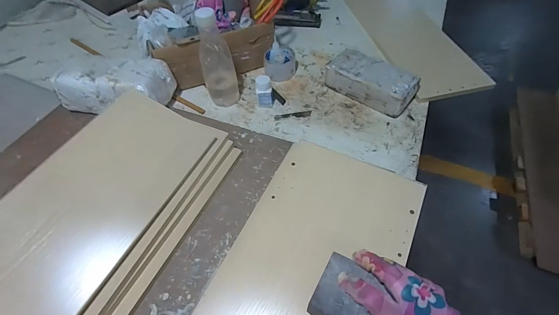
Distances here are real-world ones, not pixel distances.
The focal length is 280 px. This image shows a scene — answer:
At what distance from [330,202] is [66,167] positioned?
40.4 cm

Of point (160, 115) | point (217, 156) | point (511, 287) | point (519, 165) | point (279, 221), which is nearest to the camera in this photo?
point (279, 221)

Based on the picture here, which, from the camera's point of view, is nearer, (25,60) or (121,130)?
(121,130)

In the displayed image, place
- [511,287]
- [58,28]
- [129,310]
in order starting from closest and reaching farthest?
[129,310], [58,28], [511,287]

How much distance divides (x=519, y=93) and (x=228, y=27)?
191.0 centimetres

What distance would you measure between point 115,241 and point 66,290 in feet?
0.288

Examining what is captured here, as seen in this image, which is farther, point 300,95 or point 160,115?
point 300,95

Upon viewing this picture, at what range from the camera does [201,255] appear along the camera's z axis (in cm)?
48.1

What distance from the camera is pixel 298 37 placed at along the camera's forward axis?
35.29 inches

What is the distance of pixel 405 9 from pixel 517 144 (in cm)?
120.2

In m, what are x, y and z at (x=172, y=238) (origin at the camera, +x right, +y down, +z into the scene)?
(-0.185, 0.141, 0.484)

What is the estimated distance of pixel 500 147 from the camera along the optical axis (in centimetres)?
171.2

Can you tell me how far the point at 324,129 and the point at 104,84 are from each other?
1.605 ft

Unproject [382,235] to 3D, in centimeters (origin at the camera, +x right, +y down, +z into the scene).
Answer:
(13.2, 10.1, 36.1)

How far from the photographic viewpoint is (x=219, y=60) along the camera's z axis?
61.2 centimetres

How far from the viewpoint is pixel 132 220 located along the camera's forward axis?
483 millimetres

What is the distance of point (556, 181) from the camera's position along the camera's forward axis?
4.243ft

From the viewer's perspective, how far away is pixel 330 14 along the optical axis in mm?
973

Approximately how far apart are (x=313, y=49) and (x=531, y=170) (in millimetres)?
1347

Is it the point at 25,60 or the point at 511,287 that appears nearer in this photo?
the point at 25,60

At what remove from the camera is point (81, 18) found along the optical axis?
3.205 ft

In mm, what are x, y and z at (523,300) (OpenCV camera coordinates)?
(1069, 627, 1225)

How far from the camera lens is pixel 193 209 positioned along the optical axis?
51.5cm
